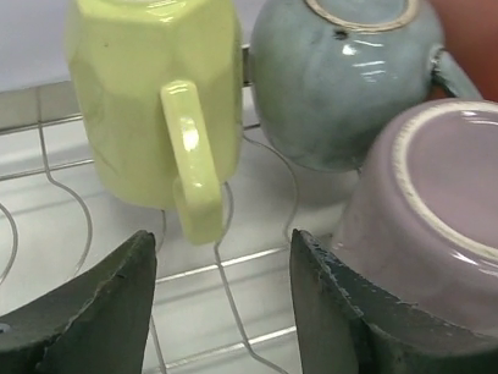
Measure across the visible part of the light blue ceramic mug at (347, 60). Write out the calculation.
True size ~ 9.5 cm
Edges: (258, 109), (435, 13)
Apparent size = sqrt((435 - 258)**2 + (109 - 13)**2) = 201 px
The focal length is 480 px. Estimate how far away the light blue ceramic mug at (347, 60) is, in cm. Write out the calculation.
Depth = focal length * true size / apparent size = 480 * 9.5 / 201 = 22.7 cm
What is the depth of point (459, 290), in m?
0.152
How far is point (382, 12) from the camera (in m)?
0.213
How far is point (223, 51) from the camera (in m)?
0.195
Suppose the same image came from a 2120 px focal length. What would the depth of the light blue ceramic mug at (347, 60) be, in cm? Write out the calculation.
Depth = focal length * true size / apparent size = 2120 * 9.5 / 201 = 100.2 cm
